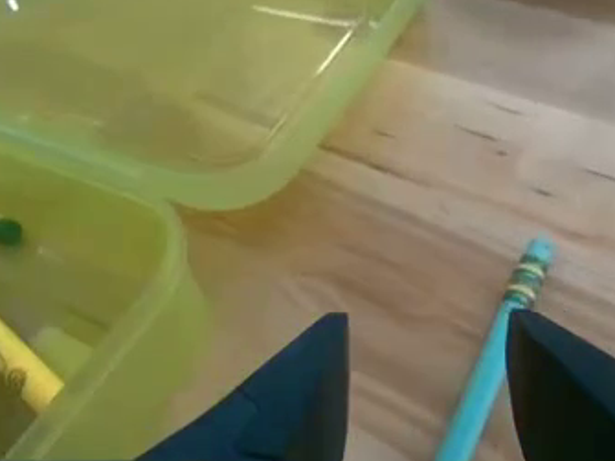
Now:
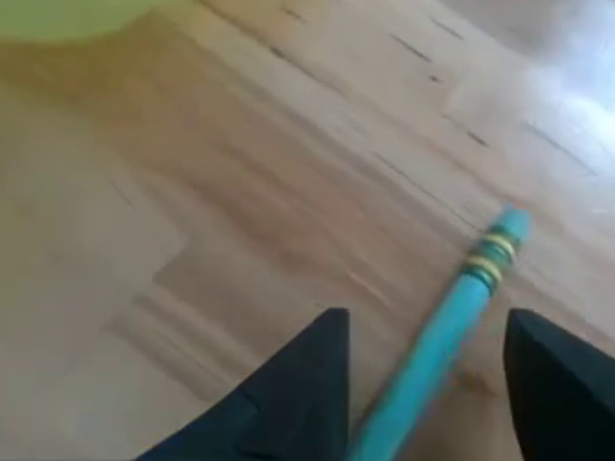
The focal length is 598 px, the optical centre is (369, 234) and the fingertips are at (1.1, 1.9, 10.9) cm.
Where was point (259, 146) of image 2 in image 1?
[378, 240]
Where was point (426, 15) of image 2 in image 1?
[488, 103]
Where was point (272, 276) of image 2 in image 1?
[402, 335]
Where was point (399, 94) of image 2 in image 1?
[474, 173]
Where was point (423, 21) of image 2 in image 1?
[486, 109]
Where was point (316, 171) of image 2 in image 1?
[421, 249]
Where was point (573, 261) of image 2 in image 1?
out of view
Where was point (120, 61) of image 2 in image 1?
[279, 206]
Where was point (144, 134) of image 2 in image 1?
[302, 253]
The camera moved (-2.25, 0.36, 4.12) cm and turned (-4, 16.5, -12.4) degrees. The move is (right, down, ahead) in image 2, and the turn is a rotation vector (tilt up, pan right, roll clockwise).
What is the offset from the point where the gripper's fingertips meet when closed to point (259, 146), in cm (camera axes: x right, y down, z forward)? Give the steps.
Match in image 1: (378, 240)
Lens distortion: small
Corrected for the turn = (378, 240) rotated by (4, -16.5, 12.4) degrees = (206, 180)
Parallax in x = 206 - 259 = -53 px
Pixels from centre = 206 - 369 = -163 px
Depth = (focal length * move right - pixels from centre * move ahead) / parallax = (598 * (-2.25) - (-163) * 4.12) / (-53) = (-1345.5 - (-671.56)) / (-53) = -673.94 / (-53) = 12.7 cm
Right of the camera = (x - centre x) * depth / focal length = (259 - 369) * 12.7 / 598 = -2.3 cm
Down from the camera = (y - centre y) * depth / focal length = (146 - 234) * 12.7 / 598 = -1.9 cm
From the fingertips = (right, down, depth) - fingertips = (-2.3, -1.9, 12.7) - (1.1, 1.9, 10.9) = (-3.4, -3.8, 1.8) cm
Between the fingers? no
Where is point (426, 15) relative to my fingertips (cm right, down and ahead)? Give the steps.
Match in image 1: (488, 103)
Lens distortion: small
Corrected for the turn = (488, 103) rotated by (4, -16.5, 12.4) degrees = (346, 72)
Parallax in x = 346 - 426 = -80 px
Pixels from centre = 346 - 369 = -23 px
Depth = (focal length * move right - pixels from centre * move ahead) / parallax = (598 * (-2.25) - (-23) * 4.12) / (-80) = (-1345.5 - (-94.76)) / (-80) = -1250.74 / (-80) = 15.6 cm
Right of the camera = (x - centre x) * depth / focal length = (426 - 369) * 15.6 / 598 = 1.5 cm
Down from the camera = (y - centre y) * depth / focal length = (15 - 234) * 15.6 / 598 = -5.7 cm
From the fingertips = (right, down, depth) - fingertips = (1.5, -5.7, 15.6) - (1.1, 1.9, 10.9) = (0.4, -7.6, 4.7) cm
Between the fingers? no
